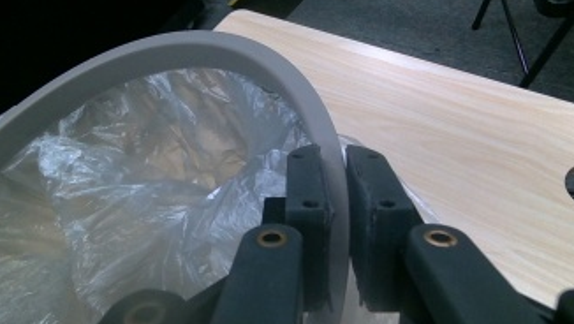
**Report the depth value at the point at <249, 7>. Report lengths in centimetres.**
That's 175.9 centimetres.

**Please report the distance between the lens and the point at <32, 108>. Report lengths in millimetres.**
Depth: 195 millimetres.

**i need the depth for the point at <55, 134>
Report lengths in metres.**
Looks like 0.204 metres.

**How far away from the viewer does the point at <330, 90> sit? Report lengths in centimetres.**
I'd estimate 48.5 centimetres.

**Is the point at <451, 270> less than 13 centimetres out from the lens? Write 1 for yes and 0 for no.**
1

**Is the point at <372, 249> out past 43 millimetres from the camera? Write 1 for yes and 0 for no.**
1

